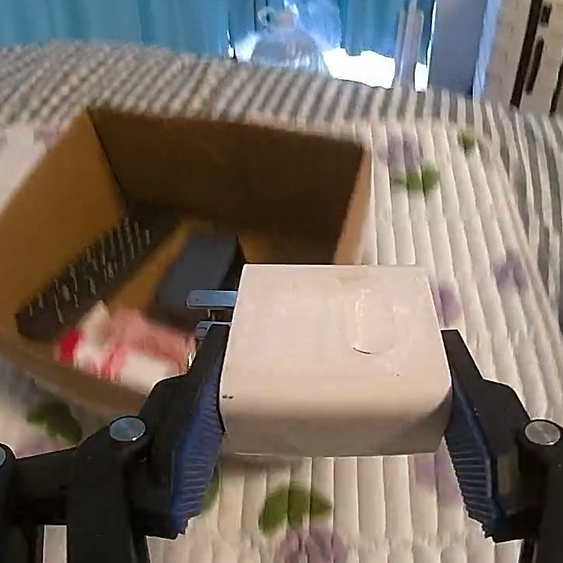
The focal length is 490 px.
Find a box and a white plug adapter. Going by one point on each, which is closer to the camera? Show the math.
Box: at (38, 219), depth ≈ 30.4 cm
White plug adapter: at (336, 357), depth ≈ 10.2 cm
Depths: 10.2 < 30.4
Answer: white plug adapter
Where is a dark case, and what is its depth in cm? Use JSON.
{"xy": [199, 270], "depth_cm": 32.0}
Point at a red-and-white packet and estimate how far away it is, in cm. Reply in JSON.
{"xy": [117, 345], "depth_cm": 29.6}
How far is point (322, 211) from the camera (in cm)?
35.6
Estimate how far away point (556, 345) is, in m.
0.295
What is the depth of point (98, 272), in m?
0.337
